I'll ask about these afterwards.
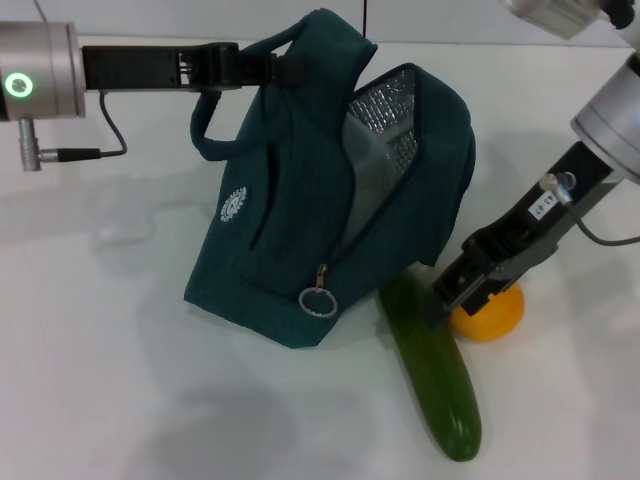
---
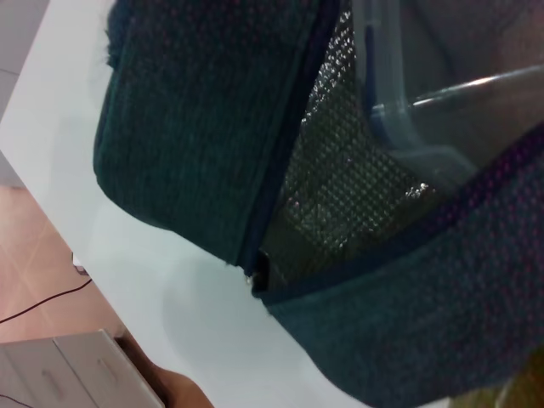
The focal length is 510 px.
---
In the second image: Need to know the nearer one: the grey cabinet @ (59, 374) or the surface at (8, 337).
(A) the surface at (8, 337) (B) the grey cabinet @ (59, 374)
B
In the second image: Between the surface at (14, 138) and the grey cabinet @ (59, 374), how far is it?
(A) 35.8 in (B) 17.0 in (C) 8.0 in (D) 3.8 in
A
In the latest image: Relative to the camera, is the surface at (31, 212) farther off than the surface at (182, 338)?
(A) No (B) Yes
B
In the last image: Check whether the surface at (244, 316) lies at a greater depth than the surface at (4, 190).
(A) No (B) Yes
A
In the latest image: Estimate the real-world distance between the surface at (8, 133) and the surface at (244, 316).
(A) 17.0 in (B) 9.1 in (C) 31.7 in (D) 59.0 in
A
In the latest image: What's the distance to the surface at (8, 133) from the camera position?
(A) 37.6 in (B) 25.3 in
B
